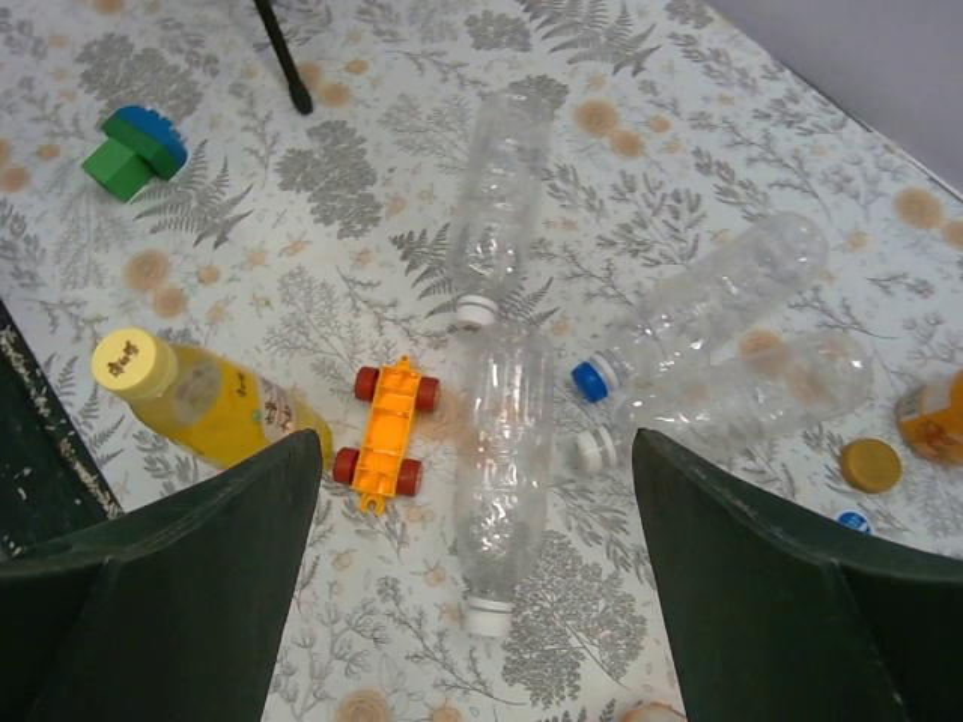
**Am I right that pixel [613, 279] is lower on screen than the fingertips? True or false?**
False.

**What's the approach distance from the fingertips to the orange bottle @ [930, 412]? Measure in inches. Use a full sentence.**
Only counting the approach direction, the orange bottle @ [930, 412] is forward of the fingertip plane by 6.4 in.

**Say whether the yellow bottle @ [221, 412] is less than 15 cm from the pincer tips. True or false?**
false

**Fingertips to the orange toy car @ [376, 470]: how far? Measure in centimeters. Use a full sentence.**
The separation between the fingertips and the orange toy car @ [376, 470] measures 29.6 cm.

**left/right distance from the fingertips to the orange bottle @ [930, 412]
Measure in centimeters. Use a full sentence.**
I need to move sideways to line up with the orange bottle @ [930, 412], and the move is 31.8 cm right.

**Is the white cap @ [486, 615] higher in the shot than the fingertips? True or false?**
False.

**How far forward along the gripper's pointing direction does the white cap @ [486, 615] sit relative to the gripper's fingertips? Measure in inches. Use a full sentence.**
Along the tool axis, the white cap @ [486, 615] sits beyond the tool tip by 1.6 in.

